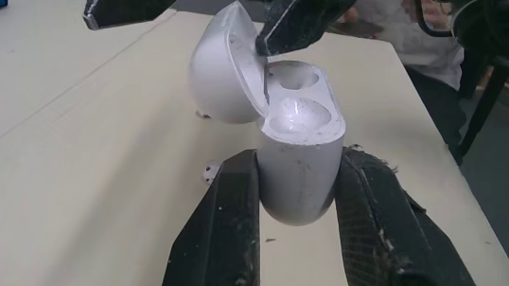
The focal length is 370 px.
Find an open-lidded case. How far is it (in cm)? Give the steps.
Location: (284, 96)
Endpoints: (213, 18), (332, 196)
Span in pixels = √((332 − 213)² + (196 − 18)²) = 214 px
Real span ≈ 5.2 cm
Distance = focal length × real span ÷ span in pixels = 370 × 5.2 ÷ 214 = 9.0 cm
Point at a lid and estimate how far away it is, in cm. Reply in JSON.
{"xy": [225, 66], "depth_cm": 8.5}
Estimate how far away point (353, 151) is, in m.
0.090
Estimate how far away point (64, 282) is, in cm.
18.7
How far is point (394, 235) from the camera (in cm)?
6.1
